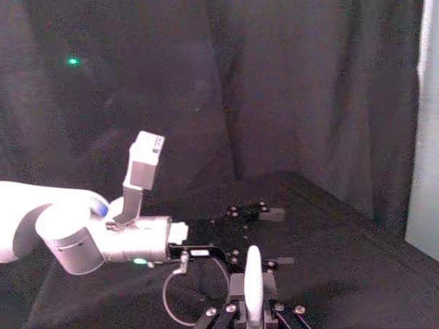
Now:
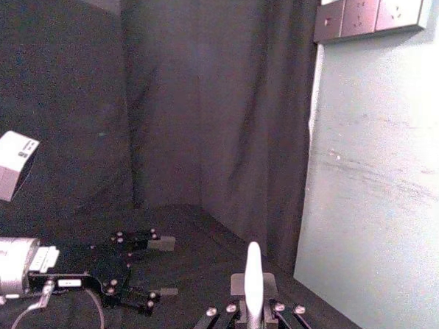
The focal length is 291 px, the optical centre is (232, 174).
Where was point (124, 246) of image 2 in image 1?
[240, 220]
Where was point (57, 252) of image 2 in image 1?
[187, 227]
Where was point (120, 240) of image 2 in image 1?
[235, 214]
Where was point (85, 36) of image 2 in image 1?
[175, 20]
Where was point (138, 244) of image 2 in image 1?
[250, 217]
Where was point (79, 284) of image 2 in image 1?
[207, 253]
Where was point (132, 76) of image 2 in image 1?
[220, 51]
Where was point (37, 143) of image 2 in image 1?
[163, 138]
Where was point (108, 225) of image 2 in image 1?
[215, 195]
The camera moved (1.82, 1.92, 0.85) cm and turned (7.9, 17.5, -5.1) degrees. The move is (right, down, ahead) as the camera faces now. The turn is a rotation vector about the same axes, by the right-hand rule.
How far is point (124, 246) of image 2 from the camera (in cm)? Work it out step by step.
Same point in image 1: (240, 220)
Lens distortion: small
Without the rotation = (240, 220) rotated by (-7.9, -17.5, 5.1) degrees = (141, 262)
Parallax in x = 141 - 124 = 17 px
Pixels from centre = 141 - 232 = -91 px
Depth = (focal length * move right - pixels from centre * move ahead) / parallax = (291 * 1.82 - (-91) * 0.85) / 17 = (529.62 - (-77.35)) / 17 = 606.97 / 17 = 35.7 cm
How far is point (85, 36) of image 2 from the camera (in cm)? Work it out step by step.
Same point in image 1: (175, 20)
Lens distortion: small
Without the rotation = (175, 20) rotated by (-7.9, -17.5, 5.1) degrees = (94, 47)
Parallax in y = 47 - 36 = 11 px
Pixels from centre = 47 - 174 = -127 px
Depth = (focal length * move down - pixels from centre * move ahead) / parallax = (291 * 1.92 - (-127) * 0.85) / 11 = (558.72 - (-107.95)) / 11 = 666.67 / 11 = 60.6 cm
